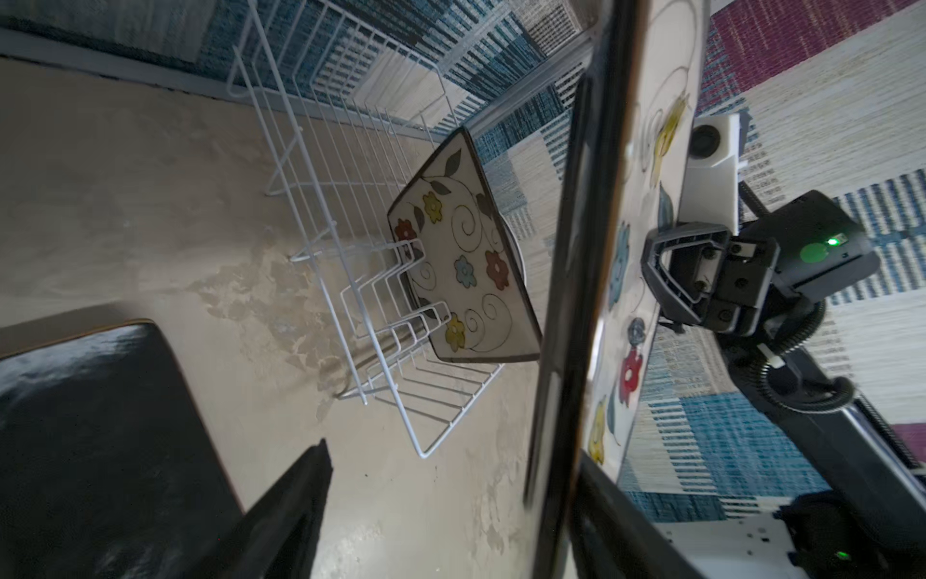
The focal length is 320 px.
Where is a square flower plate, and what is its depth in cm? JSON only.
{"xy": [468, 272], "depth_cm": 35.4}
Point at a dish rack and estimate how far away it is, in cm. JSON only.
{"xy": [320, 67], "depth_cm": 42.7}
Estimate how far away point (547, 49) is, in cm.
64.1
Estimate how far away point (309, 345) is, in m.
0.35
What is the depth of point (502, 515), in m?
0.51
